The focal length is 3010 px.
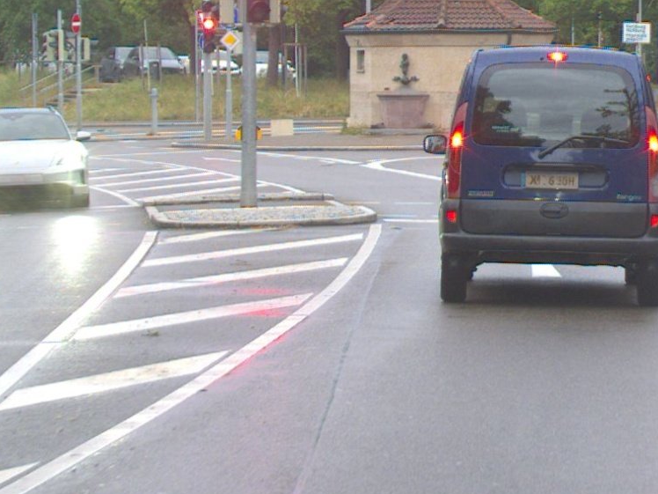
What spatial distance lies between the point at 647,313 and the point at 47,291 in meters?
5.34

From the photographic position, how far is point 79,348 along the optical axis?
60.1 feet

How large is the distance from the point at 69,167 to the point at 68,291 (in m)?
17.5

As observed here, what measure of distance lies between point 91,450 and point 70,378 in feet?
11.2

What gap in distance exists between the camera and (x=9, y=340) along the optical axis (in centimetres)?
1895

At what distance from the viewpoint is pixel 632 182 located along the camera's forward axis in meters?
20.7

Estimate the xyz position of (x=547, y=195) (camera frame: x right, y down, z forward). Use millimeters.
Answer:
(1507, -353, 20735)

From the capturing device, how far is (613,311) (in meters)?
20.8

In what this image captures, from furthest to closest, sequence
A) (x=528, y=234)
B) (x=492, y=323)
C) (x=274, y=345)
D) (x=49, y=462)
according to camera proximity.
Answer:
(x=528, y=234), (x=492, y=323), (x=274, y=345), (x=49, y=462)

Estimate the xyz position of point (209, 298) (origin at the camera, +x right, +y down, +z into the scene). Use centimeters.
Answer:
(-87, 37, 2231)

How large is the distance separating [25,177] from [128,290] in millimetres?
17546

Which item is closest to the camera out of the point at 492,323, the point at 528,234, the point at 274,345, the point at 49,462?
the point at 49,462

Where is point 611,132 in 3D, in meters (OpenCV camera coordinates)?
(1.95, -0.78, 20.73)

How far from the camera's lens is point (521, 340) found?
18.3 meters

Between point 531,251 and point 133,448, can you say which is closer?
point 133,448

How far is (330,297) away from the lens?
21948mm

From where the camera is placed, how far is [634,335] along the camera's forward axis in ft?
61.6

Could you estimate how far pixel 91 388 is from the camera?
1569 centimetres

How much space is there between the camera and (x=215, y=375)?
16259mm

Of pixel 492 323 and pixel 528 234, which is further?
pixel 528 234

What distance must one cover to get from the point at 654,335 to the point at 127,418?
541cm

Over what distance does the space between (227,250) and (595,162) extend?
8.33 m
